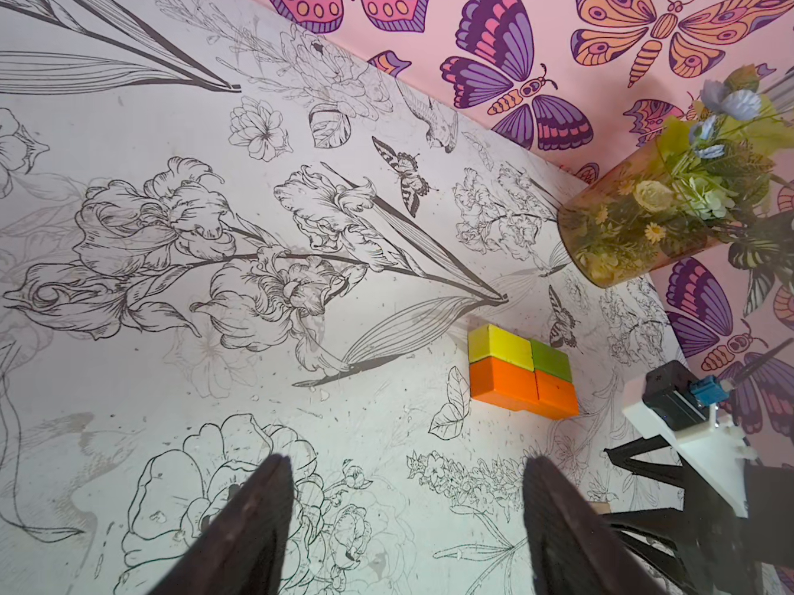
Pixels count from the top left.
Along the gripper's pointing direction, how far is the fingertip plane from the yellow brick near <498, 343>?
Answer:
about 23.5 cm
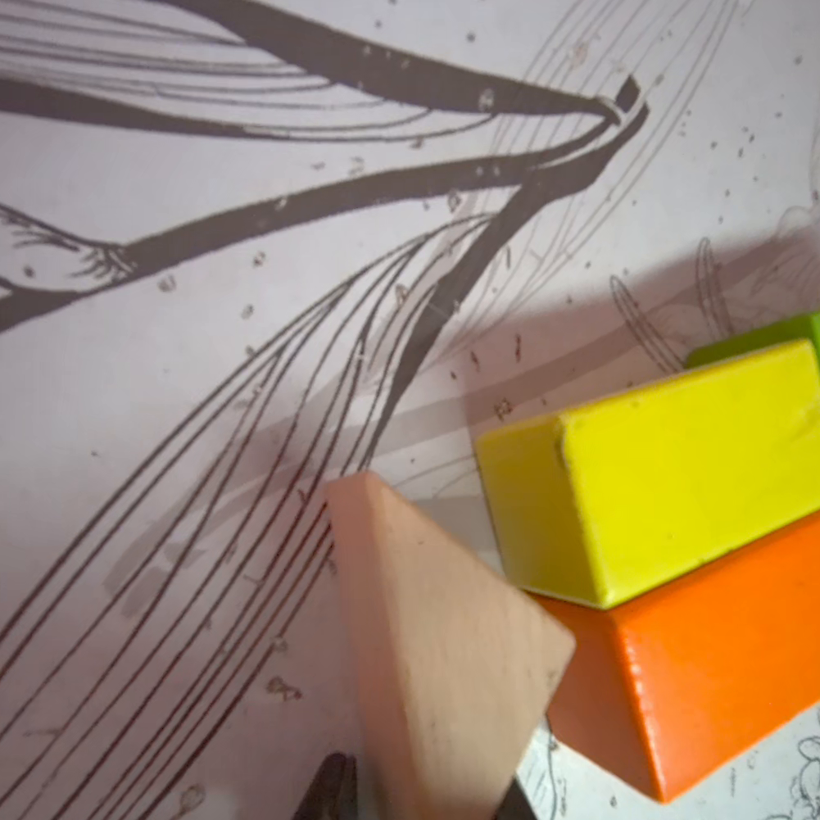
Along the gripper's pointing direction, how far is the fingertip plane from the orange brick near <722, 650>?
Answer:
about 0.7 cm
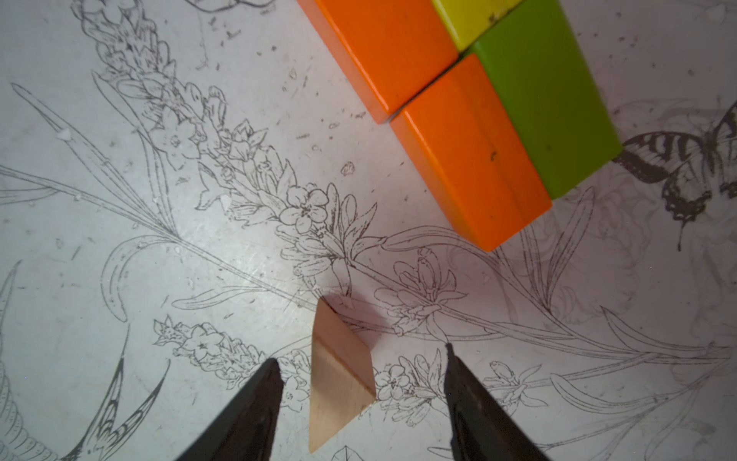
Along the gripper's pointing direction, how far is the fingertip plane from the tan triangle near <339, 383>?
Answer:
about 0.7 cm
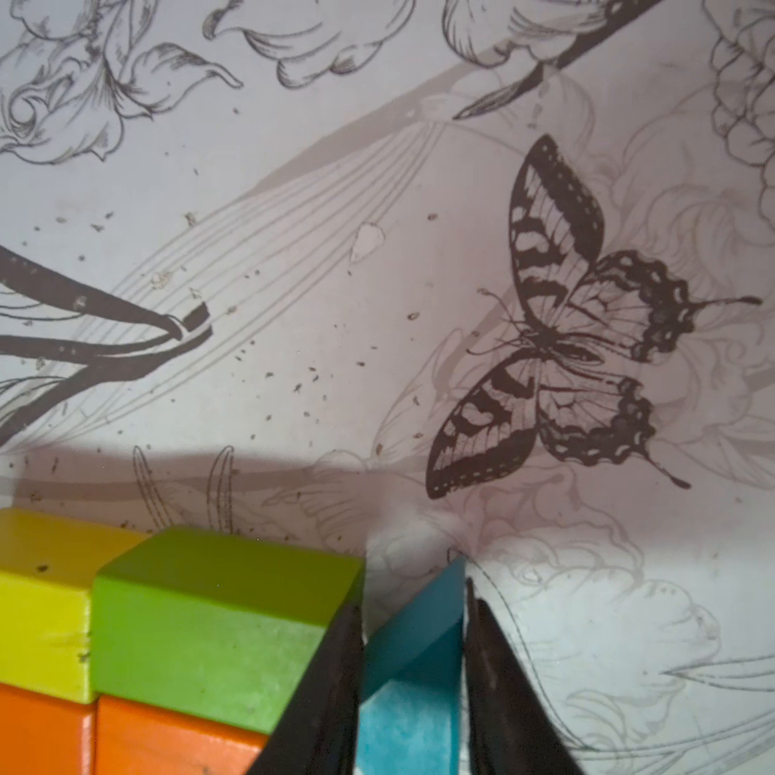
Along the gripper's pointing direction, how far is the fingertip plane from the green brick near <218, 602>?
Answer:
about 0.6 cm
